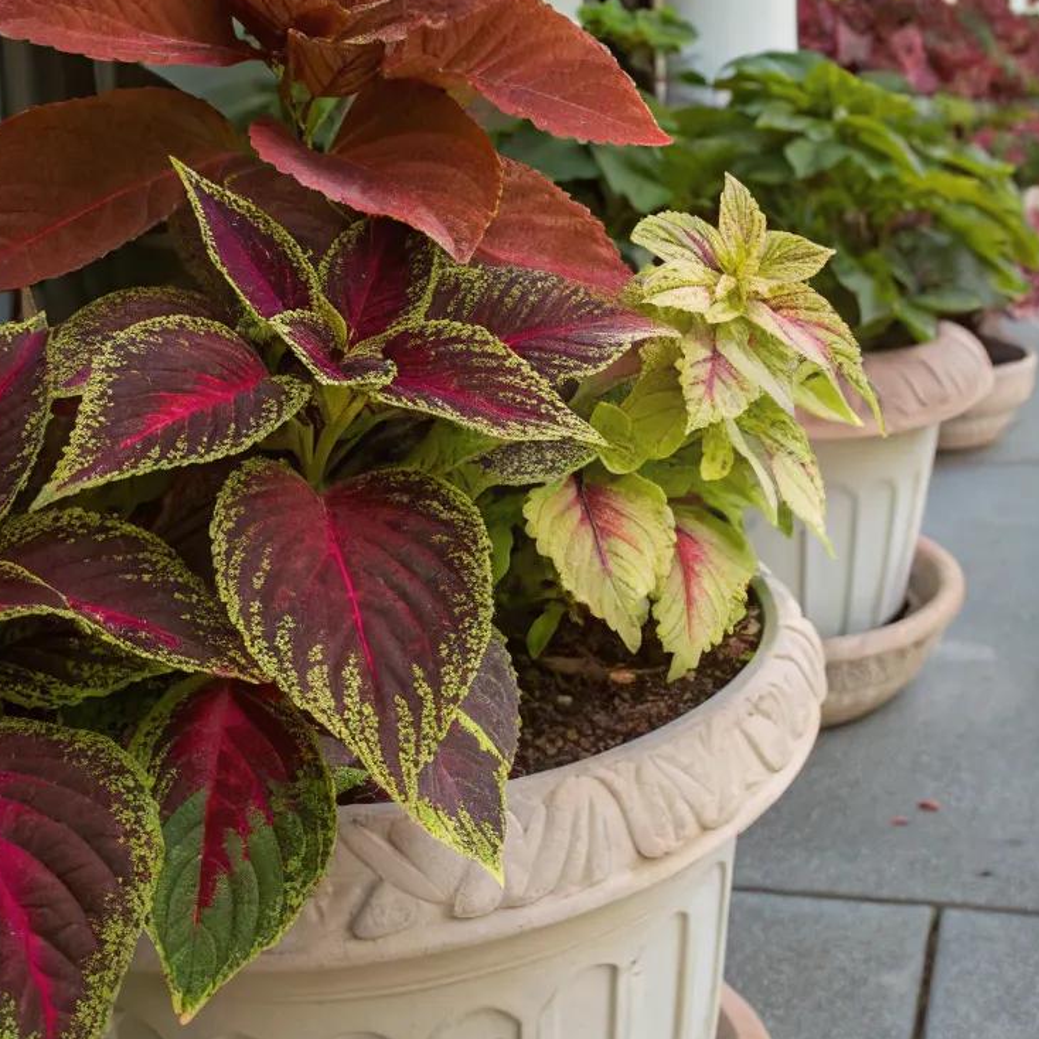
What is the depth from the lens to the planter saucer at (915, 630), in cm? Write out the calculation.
Edges: (961, 568), (821, 722)
True size across the view: about 33.1 cm
Size in pixels = sqrt((961 - 821)^2 + (722 - 568)^2) = 208 px
Focal length: about 1760 px
Depth = focal length * true size / size in pixels = 1760 * 33.1 / 208 = 280.1 cm
